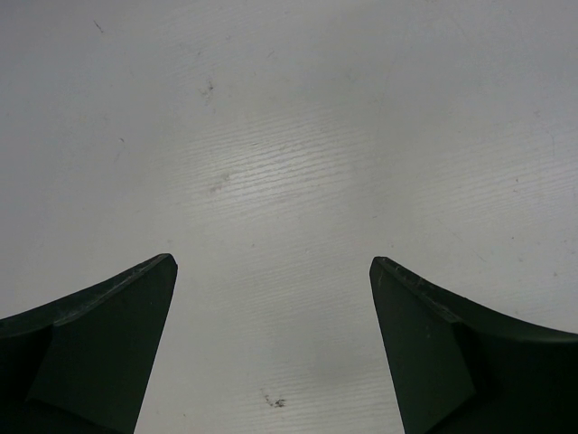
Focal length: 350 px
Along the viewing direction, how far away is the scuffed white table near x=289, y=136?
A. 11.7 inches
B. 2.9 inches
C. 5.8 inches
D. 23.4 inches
A
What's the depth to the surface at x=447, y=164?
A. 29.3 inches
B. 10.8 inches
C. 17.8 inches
B
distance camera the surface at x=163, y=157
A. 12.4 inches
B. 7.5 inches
A
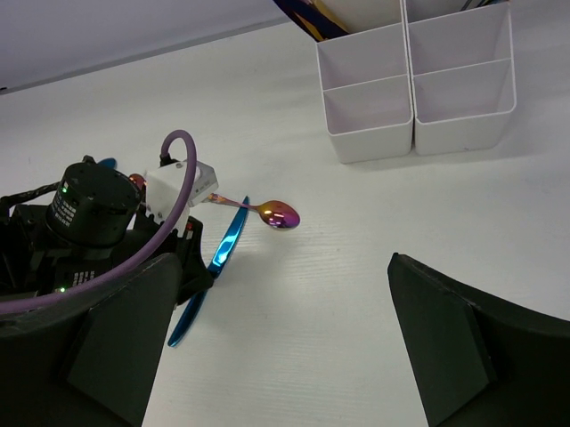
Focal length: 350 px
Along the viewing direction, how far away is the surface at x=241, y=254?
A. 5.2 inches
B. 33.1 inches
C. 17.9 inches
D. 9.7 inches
C
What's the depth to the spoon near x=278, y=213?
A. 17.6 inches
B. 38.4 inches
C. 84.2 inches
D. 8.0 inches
A
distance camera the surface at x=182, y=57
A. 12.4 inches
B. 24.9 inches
B
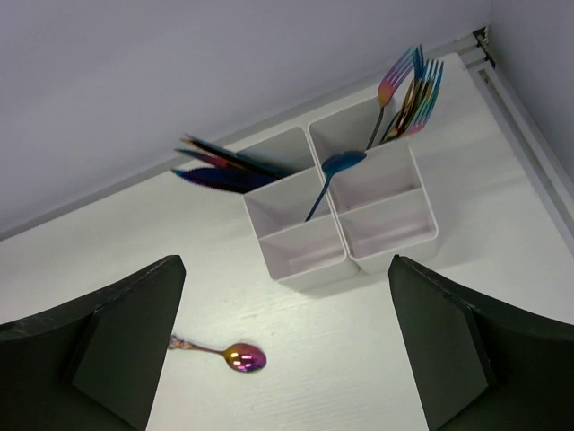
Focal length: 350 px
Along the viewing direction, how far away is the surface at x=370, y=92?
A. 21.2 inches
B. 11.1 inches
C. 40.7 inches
A
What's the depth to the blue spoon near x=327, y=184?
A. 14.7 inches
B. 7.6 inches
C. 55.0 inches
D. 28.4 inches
A
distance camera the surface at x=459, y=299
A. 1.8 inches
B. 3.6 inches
B
